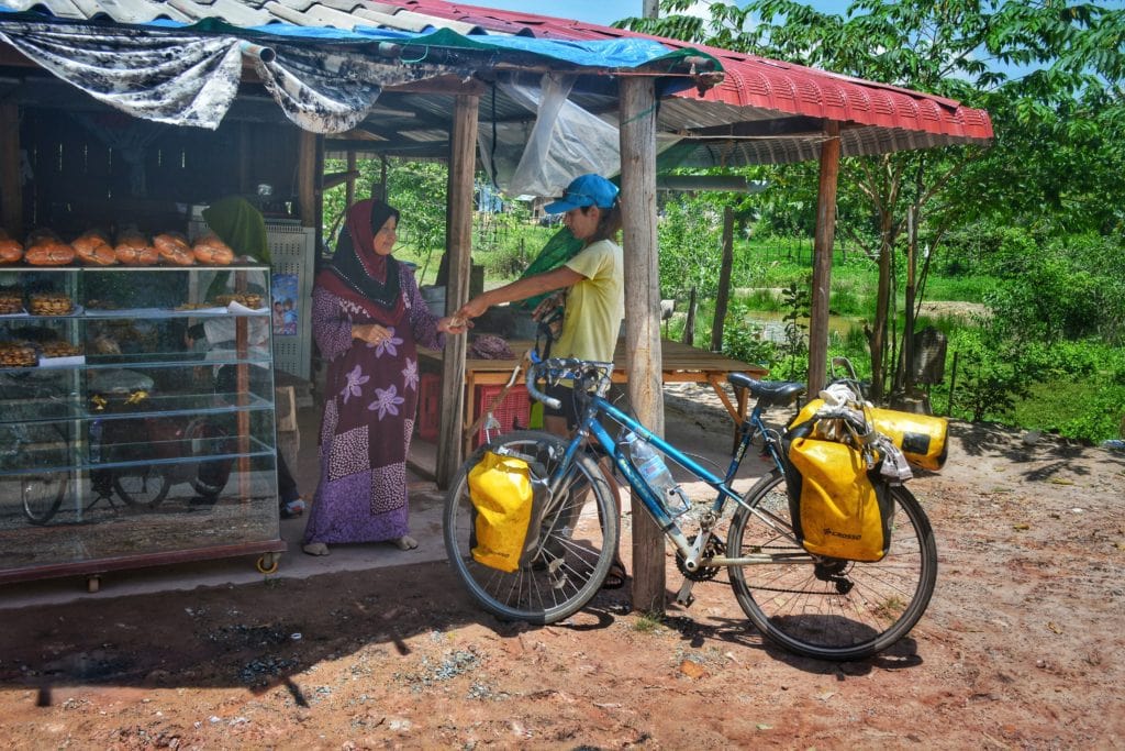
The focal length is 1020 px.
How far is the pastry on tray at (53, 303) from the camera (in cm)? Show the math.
Edge pixels: (27, 303), (73, 303)
True size ≈ 20.8 cm
Size in the image = 73 − 27 = 46 px
Distance from the camera = focal length × true size / size in the image = 1020 × 20.8 / 46 = 461.2 cm
